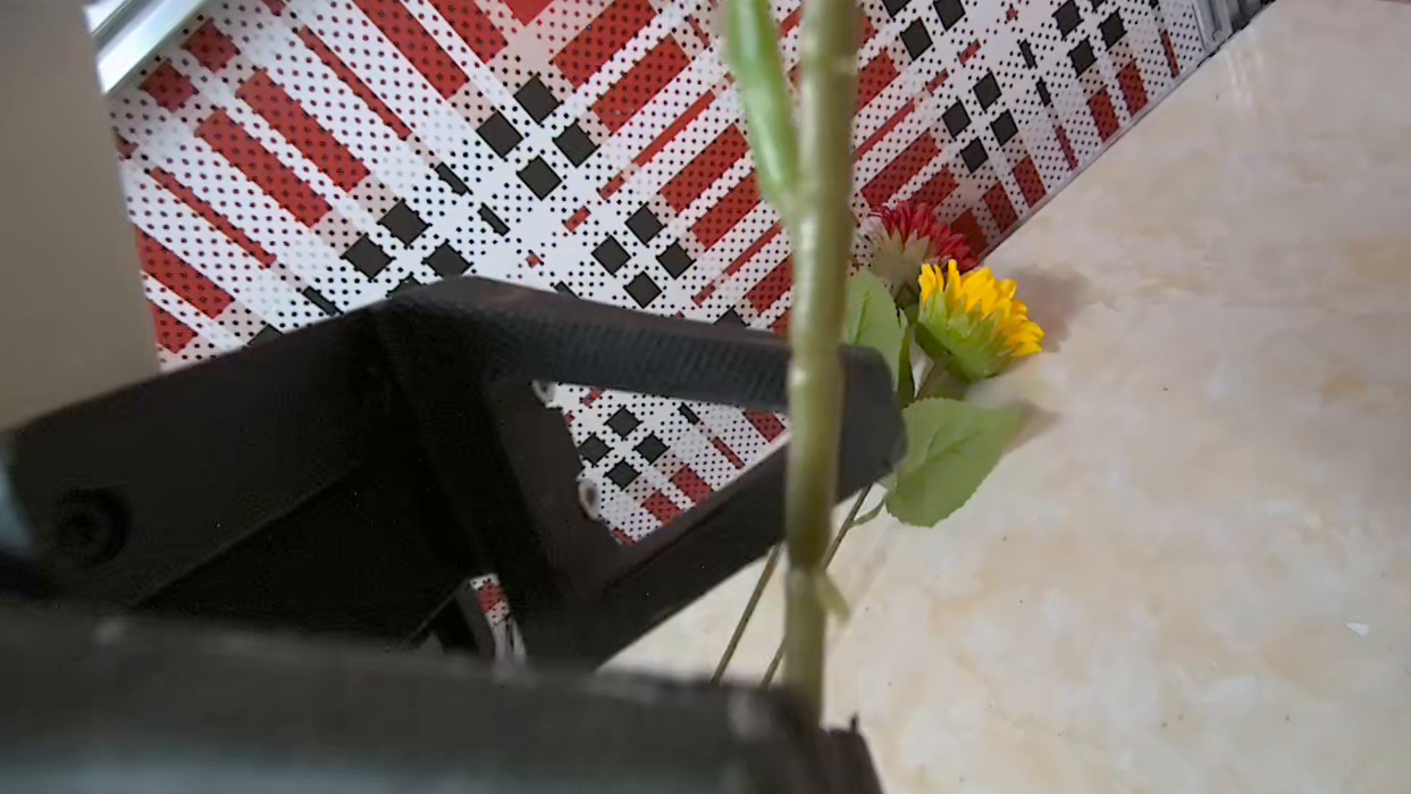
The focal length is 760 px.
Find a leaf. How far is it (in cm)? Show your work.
Pixel: (959, 436)
Endpoints: (942, 518), (964, 402)
Size in the image = √((964 - 942)² + (518 - 402)²) = 118 px
Physical size ≈ 6.6 cm
Depth = focal length × physical size / size in the image = 760 × 6.6 / 118 = 42.5 cm
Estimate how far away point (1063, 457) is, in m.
0.428
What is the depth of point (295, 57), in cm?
41.9
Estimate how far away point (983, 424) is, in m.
0.437
